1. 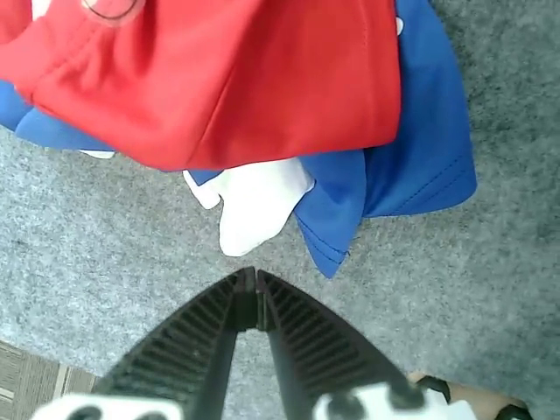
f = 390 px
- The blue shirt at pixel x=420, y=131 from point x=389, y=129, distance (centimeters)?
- 2.1 centimetres
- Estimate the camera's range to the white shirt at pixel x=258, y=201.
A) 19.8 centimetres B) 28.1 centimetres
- A) 19.8 centimetres
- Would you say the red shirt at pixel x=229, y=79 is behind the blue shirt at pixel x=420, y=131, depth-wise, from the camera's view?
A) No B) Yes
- A) No
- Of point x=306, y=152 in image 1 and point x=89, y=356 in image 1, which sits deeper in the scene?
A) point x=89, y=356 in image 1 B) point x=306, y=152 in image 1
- A) point x=89, y=356 in image 1
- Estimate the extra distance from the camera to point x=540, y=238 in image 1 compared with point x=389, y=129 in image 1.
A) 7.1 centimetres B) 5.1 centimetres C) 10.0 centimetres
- B) 5.1 centimetres
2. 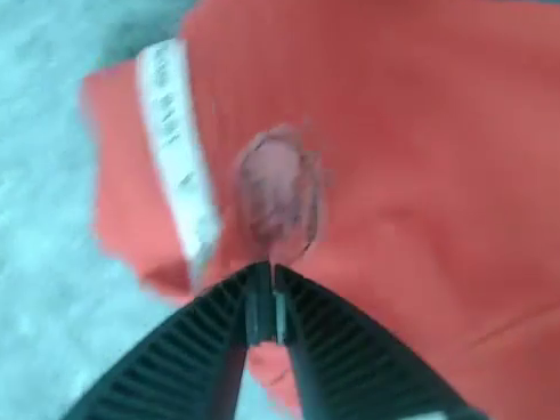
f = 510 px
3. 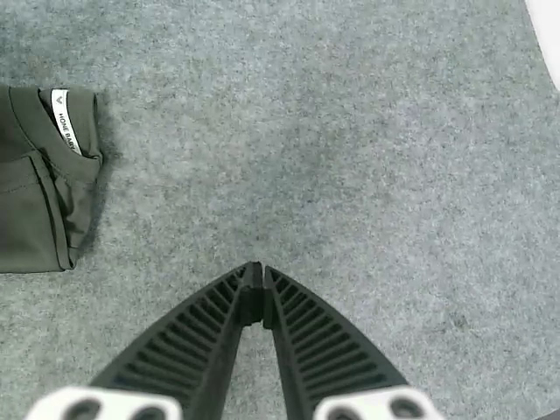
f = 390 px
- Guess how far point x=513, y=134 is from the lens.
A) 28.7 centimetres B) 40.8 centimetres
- B) 40.8 centimetres
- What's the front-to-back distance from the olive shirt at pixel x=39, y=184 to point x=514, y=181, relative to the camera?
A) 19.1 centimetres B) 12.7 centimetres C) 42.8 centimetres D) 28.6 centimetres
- B) 12.7 centimetres
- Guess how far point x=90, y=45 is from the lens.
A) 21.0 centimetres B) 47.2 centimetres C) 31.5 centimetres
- C) 31.5 centimetres
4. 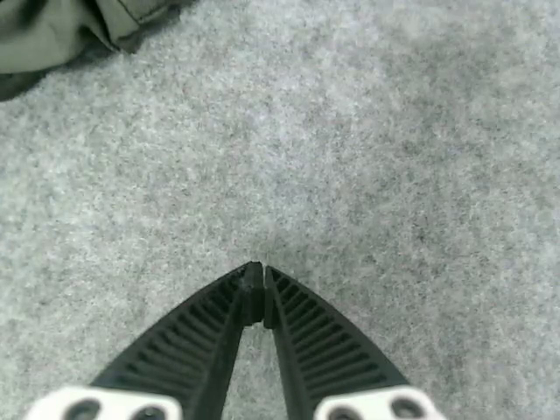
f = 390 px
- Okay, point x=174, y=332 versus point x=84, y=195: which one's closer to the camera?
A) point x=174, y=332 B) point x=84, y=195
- A) point x=174, y=332
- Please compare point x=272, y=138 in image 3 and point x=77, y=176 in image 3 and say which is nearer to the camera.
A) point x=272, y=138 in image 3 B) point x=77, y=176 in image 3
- B) point x=77, y=176 in image 3
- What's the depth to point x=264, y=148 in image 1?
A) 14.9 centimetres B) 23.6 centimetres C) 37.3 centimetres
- A) 14.9 centimetres
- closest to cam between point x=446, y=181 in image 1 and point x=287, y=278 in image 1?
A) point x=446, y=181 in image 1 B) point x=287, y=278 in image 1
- A) point x=446, y=181 in image 1
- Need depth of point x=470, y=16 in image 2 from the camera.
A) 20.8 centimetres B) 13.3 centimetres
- B) 13.3 centimetres
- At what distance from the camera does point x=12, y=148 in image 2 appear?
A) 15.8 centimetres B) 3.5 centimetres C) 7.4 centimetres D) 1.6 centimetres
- A) 15.8 centimetres
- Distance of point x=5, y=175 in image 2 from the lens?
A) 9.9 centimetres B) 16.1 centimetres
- B) 16.1 centimetres
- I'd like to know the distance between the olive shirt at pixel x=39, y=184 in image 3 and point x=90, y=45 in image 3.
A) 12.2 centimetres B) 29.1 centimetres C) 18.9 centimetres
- A) 12.2 centimetres
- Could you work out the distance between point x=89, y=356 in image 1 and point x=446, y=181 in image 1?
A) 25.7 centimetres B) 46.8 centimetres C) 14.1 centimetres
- A) 25.7 centimetres
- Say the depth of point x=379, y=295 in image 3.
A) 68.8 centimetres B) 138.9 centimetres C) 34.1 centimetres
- C) 34.1 centimetres
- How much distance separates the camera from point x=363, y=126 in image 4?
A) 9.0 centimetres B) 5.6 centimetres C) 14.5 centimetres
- C) 14.5 centimetres
